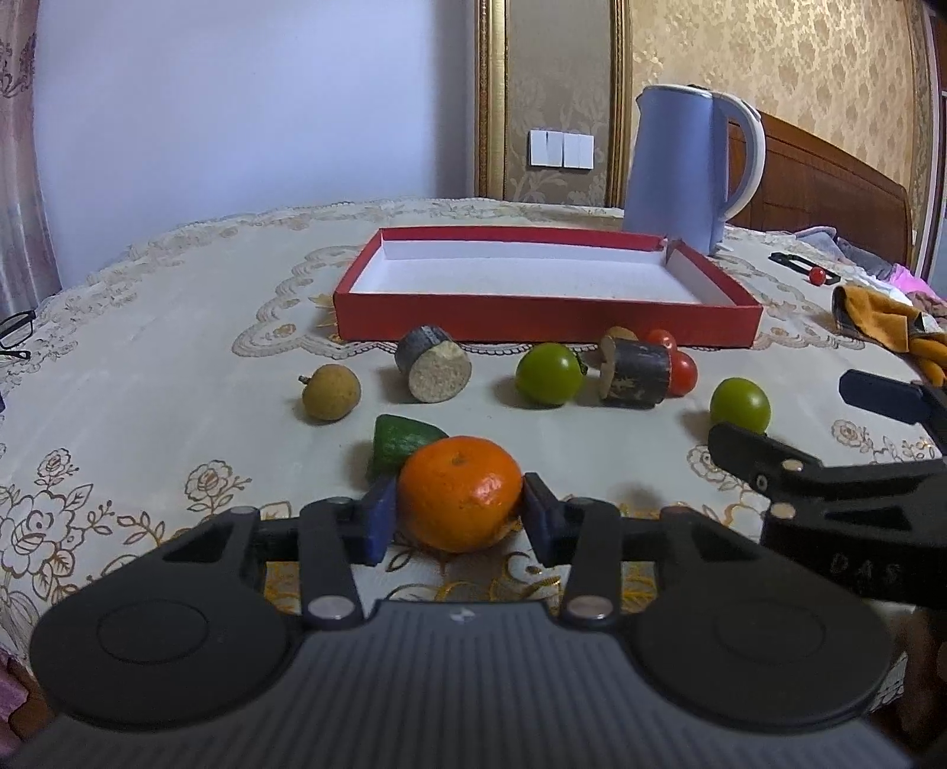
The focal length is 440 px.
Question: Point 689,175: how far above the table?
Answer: 10.3 cm

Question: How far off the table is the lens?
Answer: 13.7 cm

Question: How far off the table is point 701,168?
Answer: 11.7 cm

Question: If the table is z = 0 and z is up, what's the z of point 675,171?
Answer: 10.4 cm

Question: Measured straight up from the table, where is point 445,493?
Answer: 3.7 cm

